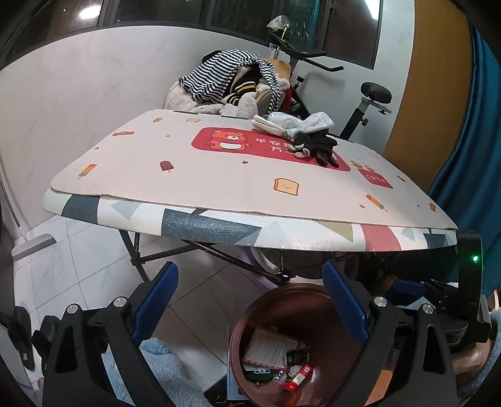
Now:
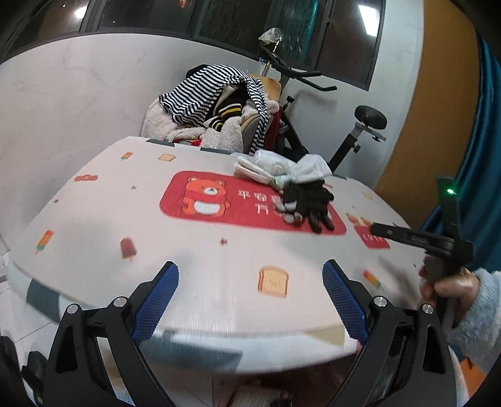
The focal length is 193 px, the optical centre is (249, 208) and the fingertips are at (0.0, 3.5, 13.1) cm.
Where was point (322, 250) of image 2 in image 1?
[328, 176]
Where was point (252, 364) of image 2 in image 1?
[269, 237]
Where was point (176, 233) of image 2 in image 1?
[206, 158]
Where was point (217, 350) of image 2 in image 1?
[240, 223]
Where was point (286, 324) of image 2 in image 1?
[298, 212]
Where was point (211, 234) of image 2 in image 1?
[235, 159]
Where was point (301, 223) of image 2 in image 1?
[309, 159]
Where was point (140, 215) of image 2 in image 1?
[175, 149]
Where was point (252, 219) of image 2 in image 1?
[268, 153]
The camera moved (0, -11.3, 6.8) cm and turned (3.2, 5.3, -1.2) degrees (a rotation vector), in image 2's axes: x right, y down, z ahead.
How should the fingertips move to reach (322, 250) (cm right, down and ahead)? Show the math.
Match in image 1: (328, 176)
Lens distortion: too large to triangulate
Depth ≈ 30.8 cm
Right of the camera ≈ 12.5 cm
Down from the camera ≈ 7.2 cm
Offset = (right, down, depth) - fingertips = (12.5, 7.2, 30.8) - (0.0, 3.5, 13.1) = (12.5, 3.7, 17.7) cm
Between the fingers? no
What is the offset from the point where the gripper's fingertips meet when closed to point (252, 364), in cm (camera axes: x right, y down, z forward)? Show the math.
Match in image 1: (269, 237)
Lens distortion: too large to triangulate
Depth ≈ 15.0 cm
Right of the camera ≈ 0.3 cm
Down from the camera ≈ 16.0 cm
Offset = (right, down, depth) - fingertips = (0.3, 16.0, 15.0) - (0.0, 3.5, 13.1) = (0.3, 12.5, 1.9) cm
Between the fingers? no
